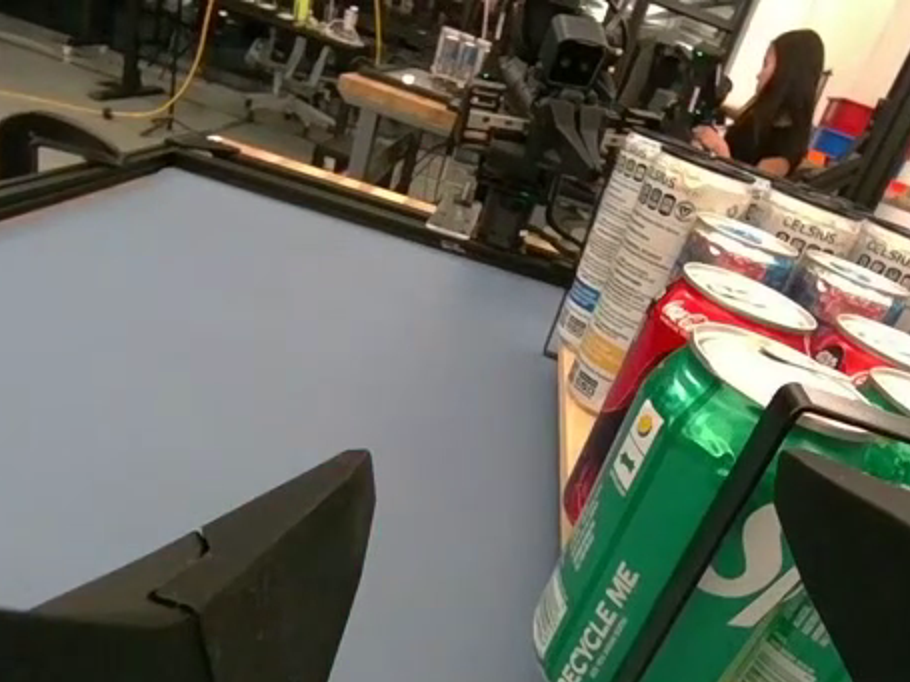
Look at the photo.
- By how much should the gripper move forward to bring its tips level with the slim silver canned beverage at pixel [641, 149]?
- 11.6 inches
- Which way and how far, horizontally and vertically, to line the fingers up with the slim silver canned beverage at pixel [641, 149]?
- right: 2.4 inches, then up: 1.8 inches
